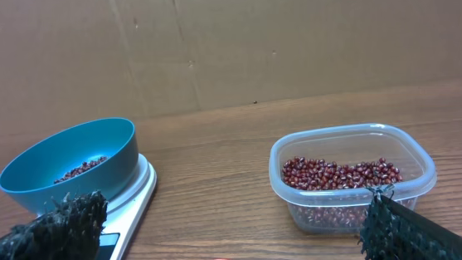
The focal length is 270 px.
How much lateral travel brings the tool tip in line with the blue bowl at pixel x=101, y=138 (cm)?
=> 22.6 cm to the left.
please estimate depth for the scale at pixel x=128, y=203
Give it in cm.
=> Around 36.1 cm.
how far is the blue bowl in front of gripper along the direction its pointing
Give it in cm.
=> Around 30.6 cm.
Relative to the gripper, how far over to the left or right is the scale (cm)?
=> 14.9 cm to the left.
